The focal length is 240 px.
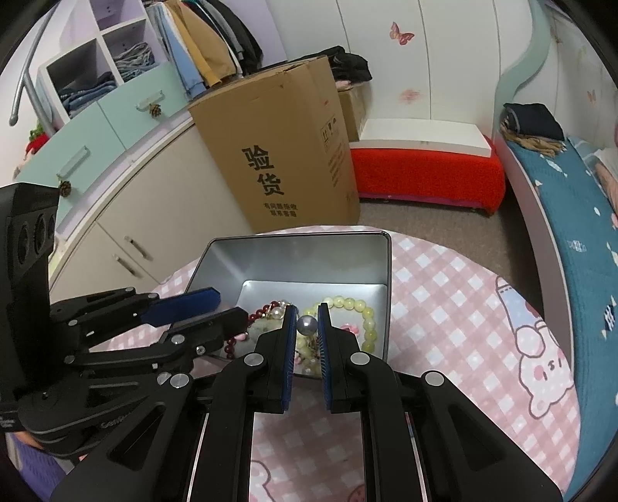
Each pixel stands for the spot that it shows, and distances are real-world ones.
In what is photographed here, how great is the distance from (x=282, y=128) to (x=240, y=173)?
300mm

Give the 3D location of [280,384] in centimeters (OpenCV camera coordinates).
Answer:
(-0.8, 4.2, 7.1)

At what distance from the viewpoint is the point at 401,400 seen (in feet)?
0.206

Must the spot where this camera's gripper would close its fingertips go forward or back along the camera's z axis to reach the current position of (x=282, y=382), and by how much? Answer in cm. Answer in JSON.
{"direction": "back", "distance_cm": 5.8}

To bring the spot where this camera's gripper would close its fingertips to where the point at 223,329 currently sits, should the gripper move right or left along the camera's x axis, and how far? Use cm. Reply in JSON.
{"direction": "left", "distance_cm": 4.7}

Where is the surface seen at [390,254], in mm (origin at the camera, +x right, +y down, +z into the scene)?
(51, -1, 136)

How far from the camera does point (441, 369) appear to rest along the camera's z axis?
0.463 feet

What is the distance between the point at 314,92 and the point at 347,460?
81.1cm

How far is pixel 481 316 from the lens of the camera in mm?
152

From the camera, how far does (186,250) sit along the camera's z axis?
0.837 meters

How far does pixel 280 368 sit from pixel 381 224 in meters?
1.201

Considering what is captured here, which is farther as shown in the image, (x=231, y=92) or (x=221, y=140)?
(x=221, y=140)

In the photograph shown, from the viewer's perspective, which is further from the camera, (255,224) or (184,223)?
(255,224)

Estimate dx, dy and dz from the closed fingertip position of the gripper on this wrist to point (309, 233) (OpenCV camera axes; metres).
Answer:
(0.002, -0.052, 0.035)

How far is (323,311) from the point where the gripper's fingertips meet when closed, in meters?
0.021

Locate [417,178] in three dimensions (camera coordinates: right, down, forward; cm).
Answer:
(53.8, -37.2, 100.7)

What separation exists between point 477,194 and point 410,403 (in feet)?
4.042

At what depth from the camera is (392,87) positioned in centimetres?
97.3

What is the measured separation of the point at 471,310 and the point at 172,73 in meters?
1.152

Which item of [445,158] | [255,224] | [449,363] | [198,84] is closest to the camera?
[449,363]

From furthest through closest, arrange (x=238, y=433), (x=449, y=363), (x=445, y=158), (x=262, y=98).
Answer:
(x=445, y=158)
(x=262, y=98)
(x=449, y=363)
(x=238, y=433)

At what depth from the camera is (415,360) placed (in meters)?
0.152

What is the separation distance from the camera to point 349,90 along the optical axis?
2.805ft

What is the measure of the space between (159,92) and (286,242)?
952mm

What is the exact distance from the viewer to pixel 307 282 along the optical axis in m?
0.221

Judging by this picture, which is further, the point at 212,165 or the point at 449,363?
the point at 212,165

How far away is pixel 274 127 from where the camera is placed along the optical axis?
2.146ft
